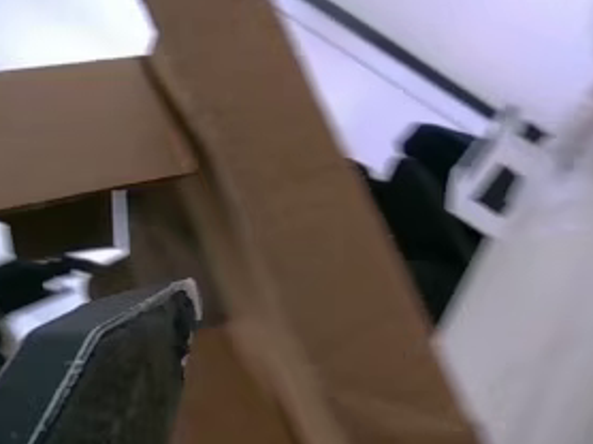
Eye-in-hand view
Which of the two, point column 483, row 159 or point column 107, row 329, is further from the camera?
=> point column 483, row 159
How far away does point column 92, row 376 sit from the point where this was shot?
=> 7.5 cm
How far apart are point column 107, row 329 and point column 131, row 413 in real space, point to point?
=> 0.9 cm
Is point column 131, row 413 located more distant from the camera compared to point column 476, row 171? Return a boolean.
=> false
